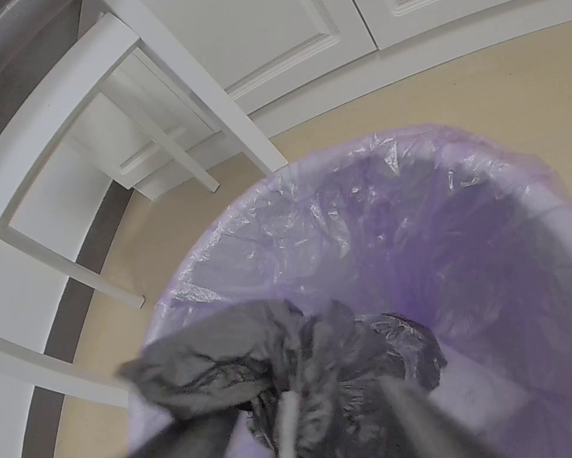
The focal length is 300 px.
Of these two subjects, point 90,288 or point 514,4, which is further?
point 90,288

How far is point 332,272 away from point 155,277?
2.041ft

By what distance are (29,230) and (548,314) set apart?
1124 mm

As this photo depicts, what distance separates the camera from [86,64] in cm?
21.2

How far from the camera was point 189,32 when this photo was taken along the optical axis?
1.606 ft

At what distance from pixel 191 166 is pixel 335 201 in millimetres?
582

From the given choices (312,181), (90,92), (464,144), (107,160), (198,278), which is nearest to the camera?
(464,144)

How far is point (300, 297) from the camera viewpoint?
0.659 ft

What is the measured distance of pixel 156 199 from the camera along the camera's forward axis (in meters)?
0.939

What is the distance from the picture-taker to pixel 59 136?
0.219 m

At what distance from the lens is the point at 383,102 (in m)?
0.543

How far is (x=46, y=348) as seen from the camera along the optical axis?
729mm

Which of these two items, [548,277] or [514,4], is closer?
[548,277]

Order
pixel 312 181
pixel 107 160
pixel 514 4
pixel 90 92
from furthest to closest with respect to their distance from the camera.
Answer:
1. pixel 107 160
2. pixel 514 4
3. pixel 90 92
4. pixel 312 181

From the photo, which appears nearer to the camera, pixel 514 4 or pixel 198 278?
pixel 198 278

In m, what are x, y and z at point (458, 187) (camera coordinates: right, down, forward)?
(0.074, -0.018, 0.119)

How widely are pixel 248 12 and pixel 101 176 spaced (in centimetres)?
86.4

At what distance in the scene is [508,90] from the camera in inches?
15.12

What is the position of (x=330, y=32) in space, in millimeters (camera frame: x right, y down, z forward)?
(76, -346, 475)

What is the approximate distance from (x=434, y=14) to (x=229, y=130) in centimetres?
41.5

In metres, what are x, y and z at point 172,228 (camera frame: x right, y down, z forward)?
(-0.296, -0.001, 0.773)

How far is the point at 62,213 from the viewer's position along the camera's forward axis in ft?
2.892

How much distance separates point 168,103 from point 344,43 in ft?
1.293
